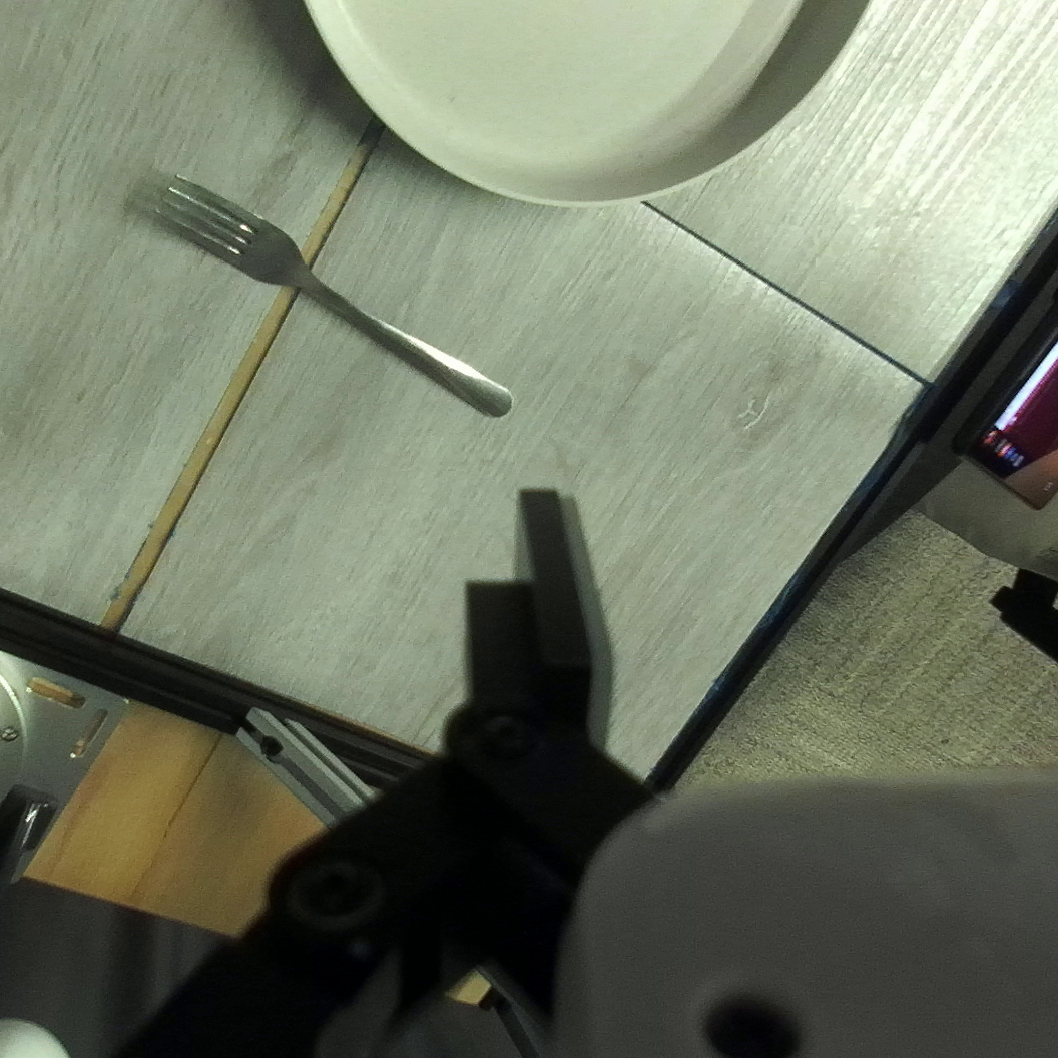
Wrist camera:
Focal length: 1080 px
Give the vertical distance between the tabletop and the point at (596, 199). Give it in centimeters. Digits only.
1.9
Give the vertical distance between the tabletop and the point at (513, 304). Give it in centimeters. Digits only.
0.0
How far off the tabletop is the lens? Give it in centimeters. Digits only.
47.8
